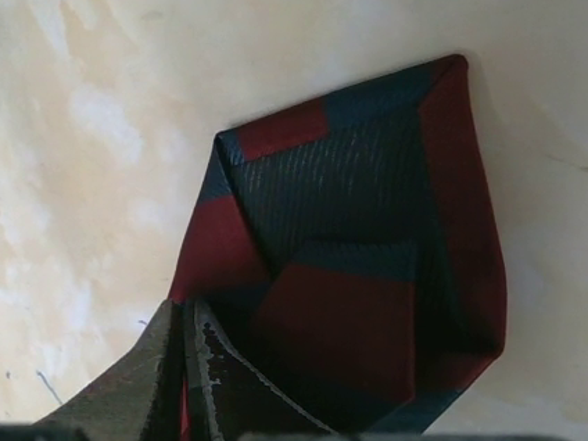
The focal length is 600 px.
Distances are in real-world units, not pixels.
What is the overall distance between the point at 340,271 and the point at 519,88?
0.144 feet

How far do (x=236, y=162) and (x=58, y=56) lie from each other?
0.060 meters

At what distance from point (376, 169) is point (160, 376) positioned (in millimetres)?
53

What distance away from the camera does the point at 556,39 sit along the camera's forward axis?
0.095 metres

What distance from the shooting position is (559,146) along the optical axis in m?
0.100

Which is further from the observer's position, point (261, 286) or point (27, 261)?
point (27, 261)

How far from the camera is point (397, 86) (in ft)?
0.348

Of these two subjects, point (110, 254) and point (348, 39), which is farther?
point (110, 254)

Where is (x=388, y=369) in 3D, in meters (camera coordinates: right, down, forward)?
(0.017, 0.028, 0.117)

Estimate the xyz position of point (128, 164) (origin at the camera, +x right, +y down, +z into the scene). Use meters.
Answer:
(-0.042, -0.014, 0.147)

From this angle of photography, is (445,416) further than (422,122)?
Yes

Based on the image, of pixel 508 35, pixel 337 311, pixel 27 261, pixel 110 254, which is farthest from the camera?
pixel 27 261

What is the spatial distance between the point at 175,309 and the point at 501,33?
0.272 feet

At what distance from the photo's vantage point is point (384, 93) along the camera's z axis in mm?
107

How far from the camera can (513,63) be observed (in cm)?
9.9

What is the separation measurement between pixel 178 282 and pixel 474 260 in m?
0.069

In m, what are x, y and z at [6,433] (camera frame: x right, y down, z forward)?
(-0.016, 0.012, 0.031)

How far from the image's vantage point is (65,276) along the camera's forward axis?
175 mm

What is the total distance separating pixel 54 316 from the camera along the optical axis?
18.6cm

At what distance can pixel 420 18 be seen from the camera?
0.103m

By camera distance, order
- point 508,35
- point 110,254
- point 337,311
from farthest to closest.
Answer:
point 110,254 → point 337,311 → point 508,35

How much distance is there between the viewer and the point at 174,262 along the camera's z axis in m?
0.150
